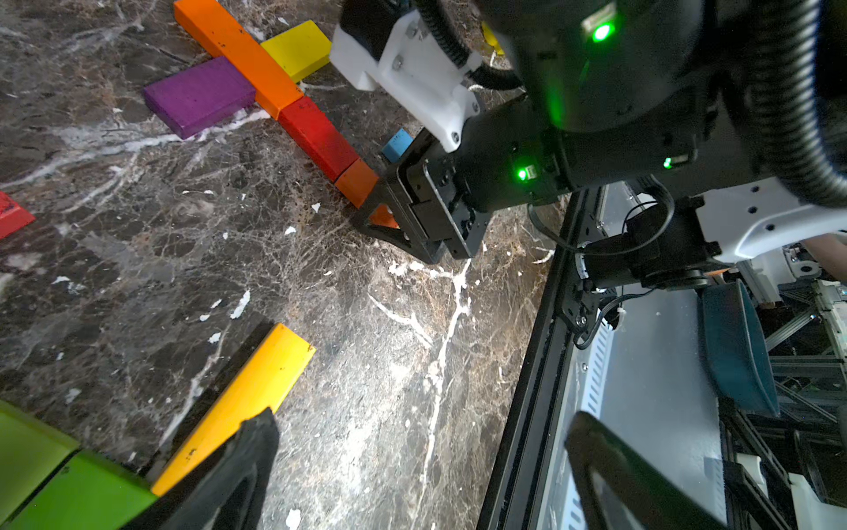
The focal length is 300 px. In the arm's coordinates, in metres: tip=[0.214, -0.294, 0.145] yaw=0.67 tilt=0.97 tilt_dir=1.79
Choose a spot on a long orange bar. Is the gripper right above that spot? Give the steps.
Long orange bar: pixel (238, 50)
Spot straight below the gripper: (311, 401)
Error right in the picture ≈ -0.086 m
Error up in the picture ≈ 0.224 m
Picture right, in the arm's axes = (cos(yaw), sin(yaw)) = (cos(0.67), sin(0.67)) = (0.784, 0.621)
Picture up, in the arm's axes = (-sin(yaw), cos(yaw)) = (-0.621, 0.784)
Move = error right × picture right + error up × picture up = -0.086 × (0.784, 0.621) + 0.224 × (-0.621, 0.784) = (-0.207, 0.122) m
New position = tip + move = (0.214, -0.294) + (-0.207, 0.122) = (0.007, -0.172) m
Distance to move = √((-0.207)² + 0.122²) = 0.240 m
Lined up (within 0.02 m)? 0.240 ≥ 0.02, so no
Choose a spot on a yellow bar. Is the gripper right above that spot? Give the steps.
Yellow bar: pixel (238, 403)
Spot straight below the gripper: (311, 401)
Error right in the picture ≈ -0.044 m
Error up in the picture ≈ 0.001 m
Picture right, in the arm's axes = (cos(yaw), sin(yaw)) = (cos(0.67), sin(0.67)) = (0.784, 0.621)
Picture up, in the arm's axes = (-sin(yaw), cos(yaw)) = (-0.621, 0.784)
Move = error right × picture right + error up × picture up = -0.044 × (0.784, 0.621) + 0.001 × (-0.621, 0.784) = (-0.035, -0.027) m
New position = tip + move = (0.214, -0.294) + (-0.035, -0.027) = (0.179, -0.321) m
Distance to move = √((-0.035)² + (-0.027)²) = 0.044 m
Lined up (within 0.02 m)? 0.044 ≥ 0.02, so no
